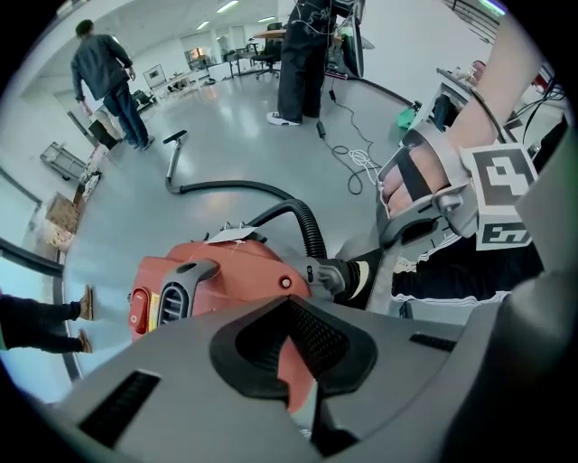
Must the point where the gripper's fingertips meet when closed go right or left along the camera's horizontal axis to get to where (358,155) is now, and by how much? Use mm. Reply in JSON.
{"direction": "right", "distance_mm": 483}

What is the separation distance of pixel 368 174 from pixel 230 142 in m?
0.98

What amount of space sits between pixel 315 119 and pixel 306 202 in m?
0.91

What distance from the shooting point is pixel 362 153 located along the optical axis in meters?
0.82

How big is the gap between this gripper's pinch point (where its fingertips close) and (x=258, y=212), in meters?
0.55

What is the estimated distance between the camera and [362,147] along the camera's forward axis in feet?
2.79

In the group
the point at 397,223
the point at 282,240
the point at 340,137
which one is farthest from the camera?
the point at 340,137

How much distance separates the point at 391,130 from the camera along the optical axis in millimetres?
998

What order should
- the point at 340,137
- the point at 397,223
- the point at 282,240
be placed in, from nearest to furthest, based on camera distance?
the point at 397,223 → the point at 282,240 → the point at 340,137

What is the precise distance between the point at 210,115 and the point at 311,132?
1.13 m

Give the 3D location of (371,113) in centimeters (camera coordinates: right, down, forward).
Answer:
(96.7, -133.6, 112.9)

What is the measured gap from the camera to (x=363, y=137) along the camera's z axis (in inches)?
35.81

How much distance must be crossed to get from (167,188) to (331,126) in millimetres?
1317

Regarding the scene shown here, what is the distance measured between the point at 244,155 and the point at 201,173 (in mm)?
293

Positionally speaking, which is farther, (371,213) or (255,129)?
(255,129)

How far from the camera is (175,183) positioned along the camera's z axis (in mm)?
726

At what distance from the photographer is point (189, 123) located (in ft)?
3.50

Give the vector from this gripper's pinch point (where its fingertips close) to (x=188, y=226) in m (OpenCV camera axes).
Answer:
(-0.509, -0.071, 0.496)

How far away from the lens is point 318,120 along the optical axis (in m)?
0.99

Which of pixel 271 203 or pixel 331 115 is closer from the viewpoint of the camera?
pixel 271 203

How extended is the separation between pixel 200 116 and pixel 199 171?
1.05 meters

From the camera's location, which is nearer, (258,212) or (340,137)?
(258,212)

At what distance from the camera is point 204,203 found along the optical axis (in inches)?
25.79

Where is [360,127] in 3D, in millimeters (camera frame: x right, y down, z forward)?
(666, -933, 975)

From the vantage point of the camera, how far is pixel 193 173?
2.461ft

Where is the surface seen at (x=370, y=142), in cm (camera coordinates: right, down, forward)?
(67.0, -70.4, 88.5)
